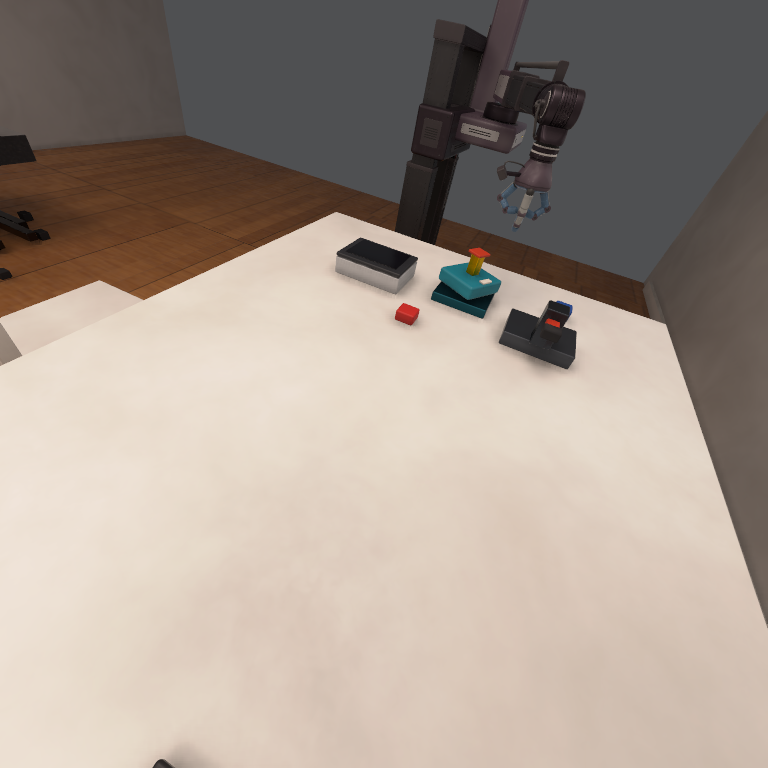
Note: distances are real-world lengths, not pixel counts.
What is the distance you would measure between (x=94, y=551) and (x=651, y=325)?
1.463m

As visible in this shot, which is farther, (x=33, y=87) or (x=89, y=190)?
(x=33, y=87)

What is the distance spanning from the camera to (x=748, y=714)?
42.6cm

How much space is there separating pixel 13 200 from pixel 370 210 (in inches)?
111.09

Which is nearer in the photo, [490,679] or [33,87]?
[490,679]

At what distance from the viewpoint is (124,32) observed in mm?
3639

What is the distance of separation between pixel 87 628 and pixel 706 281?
131.76 inches

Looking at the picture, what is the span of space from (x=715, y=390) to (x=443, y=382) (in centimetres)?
194.6

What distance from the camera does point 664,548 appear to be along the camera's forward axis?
0.570 meters

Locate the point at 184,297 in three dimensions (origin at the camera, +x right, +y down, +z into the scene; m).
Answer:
(-0.470, -0.204, 0.842)

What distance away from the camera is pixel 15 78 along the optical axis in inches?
121.37

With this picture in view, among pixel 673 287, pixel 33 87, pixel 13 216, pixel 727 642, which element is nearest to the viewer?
pixel 727 642

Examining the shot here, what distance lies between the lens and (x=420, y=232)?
1738 mm

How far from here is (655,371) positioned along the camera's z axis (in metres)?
0.952

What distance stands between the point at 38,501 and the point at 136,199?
3396mm

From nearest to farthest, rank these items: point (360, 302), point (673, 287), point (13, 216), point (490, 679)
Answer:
point (490, 679), point (360, 302), point (13, 216), point (673, 287)

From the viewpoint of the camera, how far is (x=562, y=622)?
18.33 inches

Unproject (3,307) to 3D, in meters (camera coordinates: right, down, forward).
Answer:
(-1.885, -0.379, 1.771)

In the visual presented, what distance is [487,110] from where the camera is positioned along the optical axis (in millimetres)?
1464

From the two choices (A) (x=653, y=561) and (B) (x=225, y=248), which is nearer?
(A) (x=653, y=561)

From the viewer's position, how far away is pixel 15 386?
58.7cm

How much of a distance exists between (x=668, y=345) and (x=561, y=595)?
0.935 m

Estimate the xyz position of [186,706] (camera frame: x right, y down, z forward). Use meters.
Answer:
(-0.195, 0.318, 0.353)
